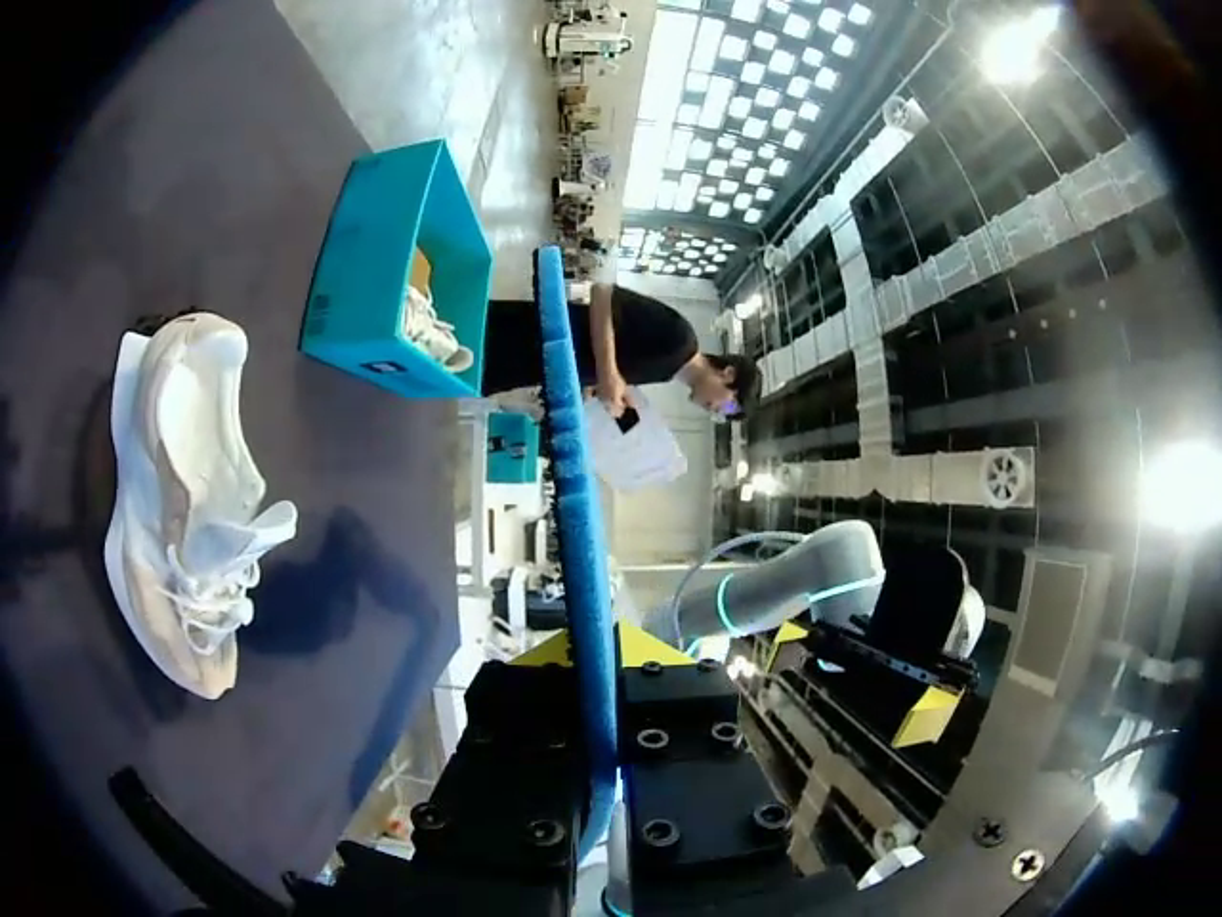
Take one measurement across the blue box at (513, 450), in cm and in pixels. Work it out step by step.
True size ≈ 27.5 cm
Endpoints: (513, 413), (513, 482)
Size in the image = 482 - 413 = 69 px
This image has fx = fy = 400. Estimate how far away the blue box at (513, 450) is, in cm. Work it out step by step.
Depth = focal length * true size / size in the image = 400 * 27.5 / 69 = 159.4 cm
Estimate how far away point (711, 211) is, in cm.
786.7
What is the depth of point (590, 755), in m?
0.057
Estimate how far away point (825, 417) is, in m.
6.633
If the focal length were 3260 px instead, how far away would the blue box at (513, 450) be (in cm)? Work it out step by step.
Depth = focal length * true size / size in the image = 3260 * 27.5 / 69 = 1299.3 cm
